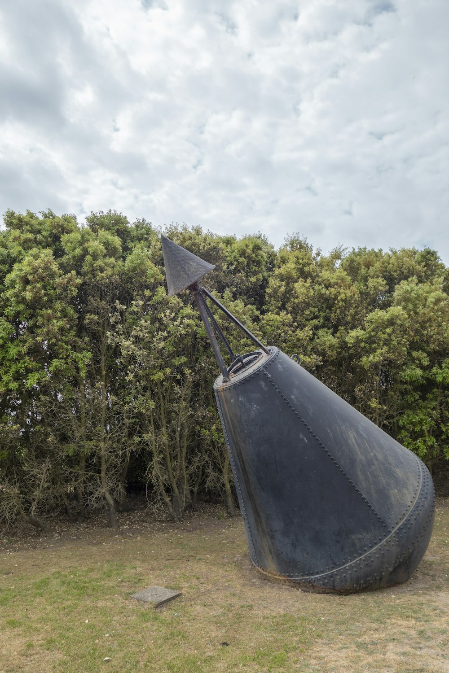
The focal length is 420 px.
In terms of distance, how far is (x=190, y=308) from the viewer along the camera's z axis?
1490cm

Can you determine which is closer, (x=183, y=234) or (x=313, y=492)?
(x=313, y=492)

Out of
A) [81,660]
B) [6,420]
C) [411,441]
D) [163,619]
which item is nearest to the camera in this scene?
[81,660]

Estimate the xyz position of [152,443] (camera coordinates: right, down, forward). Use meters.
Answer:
(-2.56, 3.85, 14.94)

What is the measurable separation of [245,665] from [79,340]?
1087 centimetres

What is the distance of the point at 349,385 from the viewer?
1841cm

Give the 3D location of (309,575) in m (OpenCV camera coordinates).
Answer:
(1.56, 4.39, 7.65)

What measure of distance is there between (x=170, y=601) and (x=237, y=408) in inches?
157

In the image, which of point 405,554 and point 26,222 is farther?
point 26,222

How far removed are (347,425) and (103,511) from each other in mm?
13128

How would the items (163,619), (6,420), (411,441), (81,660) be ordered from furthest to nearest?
(411,441) > (6,420) > (163,619) > (81,660)

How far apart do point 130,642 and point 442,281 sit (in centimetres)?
2135

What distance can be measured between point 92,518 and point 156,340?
8311 mm

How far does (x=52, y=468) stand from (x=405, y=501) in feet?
38.5

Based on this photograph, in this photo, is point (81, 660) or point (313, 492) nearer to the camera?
point (81, 660)

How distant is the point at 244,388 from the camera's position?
26.7 feet

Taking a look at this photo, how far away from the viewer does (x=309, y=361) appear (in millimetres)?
14906

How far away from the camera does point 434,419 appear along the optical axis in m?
17.4

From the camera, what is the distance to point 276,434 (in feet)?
25.7

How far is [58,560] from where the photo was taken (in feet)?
39.6

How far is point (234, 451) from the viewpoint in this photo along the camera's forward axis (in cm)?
838

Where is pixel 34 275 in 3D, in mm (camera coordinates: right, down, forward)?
(-5858, -1879, 12883)

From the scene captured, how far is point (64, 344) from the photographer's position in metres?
13.8
